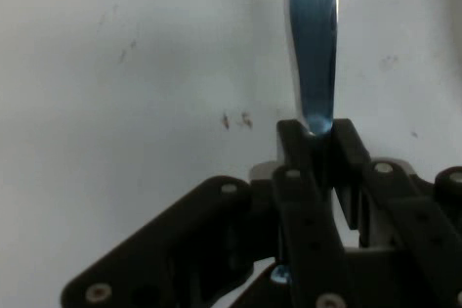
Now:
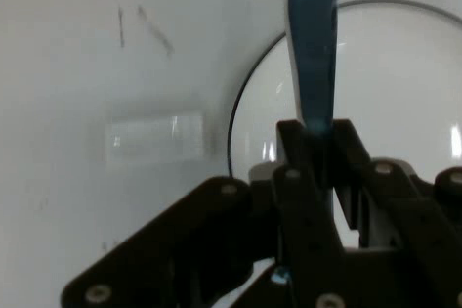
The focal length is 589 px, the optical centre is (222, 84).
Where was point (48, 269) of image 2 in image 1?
[134, 153]
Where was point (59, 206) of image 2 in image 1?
[156, 58]
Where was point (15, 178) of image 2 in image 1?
[86, 10]
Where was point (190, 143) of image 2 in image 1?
out of view
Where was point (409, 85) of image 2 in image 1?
out of view
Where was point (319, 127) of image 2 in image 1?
moved
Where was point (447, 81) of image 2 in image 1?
out of view
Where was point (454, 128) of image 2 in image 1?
out of view
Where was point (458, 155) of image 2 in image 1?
out of view
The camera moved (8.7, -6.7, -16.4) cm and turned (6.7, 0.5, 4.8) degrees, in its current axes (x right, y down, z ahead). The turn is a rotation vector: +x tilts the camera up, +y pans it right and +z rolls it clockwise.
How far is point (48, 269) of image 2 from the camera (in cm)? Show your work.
In image 1: (134, 153)
Lens distortion: small
Corrected for the turn = (134, 153) rotated by (-6.7, -0.5, -4.8) degrees = (136, 232)
Parallax in x = 136 - 48 = 88 px
Pixels from centre = 136 - 222 = -86 px
Depth = (focal length × move right - pixels from centre × move ahead) / parallax = (589 × 8.7 - (-86) × (-16.4)) / 88 = (5124.3 - 1410.4) / 88 = 3713.9 / 88 = 42.2 cm
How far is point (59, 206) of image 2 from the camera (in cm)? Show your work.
In image 1: (156, 58)
Lens distortion: small
Corrected for the turn = (156, 58) rotated by (-6.7, -0.5, -4.8) degrees = (152, 133)
Parallax in x = 152 - 59 = 93 px
Pixels from centre = 152 - 222 = -70 px
Depth = (focal length × move right - pixels from centre × move ahead) / parallax = (589 × 8.7 - (-70) × (-16.4)) / 93 = (5124.3 - 1148) / 93 = 3976.3 / 93 = 42.8 cm
